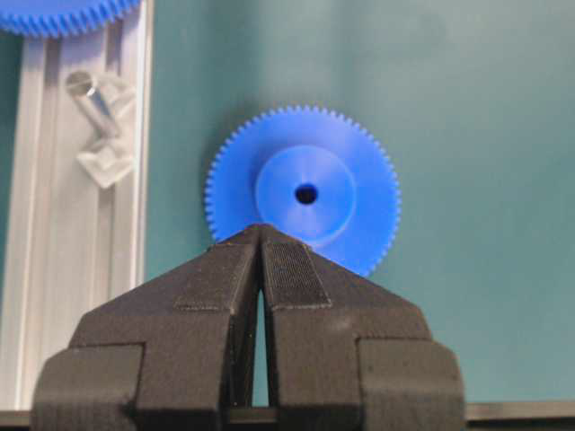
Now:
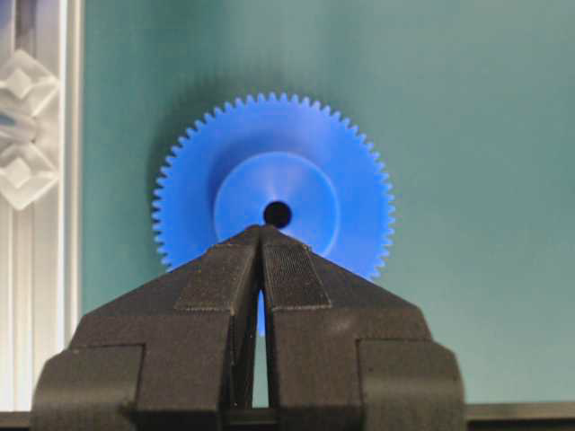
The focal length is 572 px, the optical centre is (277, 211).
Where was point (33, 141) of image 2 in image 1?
[117, 136]
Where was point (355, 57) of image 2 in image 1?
[366, 82]
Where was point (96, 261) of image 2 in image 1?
[157, 241]
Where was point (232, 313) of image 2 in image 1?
on the gripper
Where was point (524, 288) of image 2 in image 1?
[518, 268]
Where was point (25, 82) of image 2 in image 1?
[113, 91]
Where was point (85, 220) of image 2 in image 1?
[150, 208]
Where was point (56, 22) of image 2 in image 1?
[137, 51]
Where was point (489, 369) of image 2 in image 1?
[493, 338]
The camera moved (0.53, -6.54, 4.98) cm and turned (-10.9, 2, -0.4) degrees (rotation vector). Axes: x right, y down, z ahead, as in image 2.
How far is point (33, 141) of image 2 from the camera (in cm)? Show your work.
Same point in image 1: (117, 136)
Lens distortion: small
With the camera's turn undone = (117, 136) rotated by (10.9, -2, 0.4) degrees = (88, 18)
Parallax in y = 18 - 141 = -123 px
Pixels from centre = 18 - 211 = -193 px
Depth = (focal length × move down - pixels from centre × move ahead) / parallax = (572 × (-6.54) - (-193) × 4.98) / (-123) = (-3740.88 - (-961.14)) / (-123) = -2779.74 / (-123) = 22.6 cm
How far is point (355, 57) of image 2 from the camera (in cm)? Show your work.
Same point in image 1: (366, 82)
Lens distortion: small
With the camera's turn undone = (366, 82) rotated by (10.9, -2, 0.4) degrees = (352, -37)
Parallax in y = -37 - 57 = -94 px
Pixels from centre = -37 - 211 = -248 px
Depth = (focal length × move down - pixels from centre × move ahead) / parallax = (572 × (-6.54) - (-248) × 4.98) / (-94) = (-3740.88 - (-1235.04)) / (-94) = -2505.84 / (-94) = 26.7 cm
